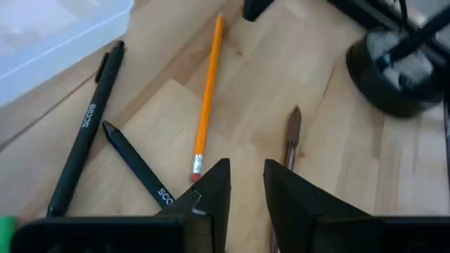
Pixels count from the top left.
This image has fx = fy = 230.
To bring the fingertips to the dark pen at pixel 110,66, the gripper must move 0.104m left, 0.040m up and 0.091m forward.
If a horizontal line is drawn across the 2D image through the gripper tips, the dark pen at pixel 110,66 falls above it.
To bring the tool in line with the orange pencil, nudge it left.
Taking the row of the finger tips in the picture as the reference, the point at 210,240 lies below it.
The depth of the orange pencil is 0.185m.
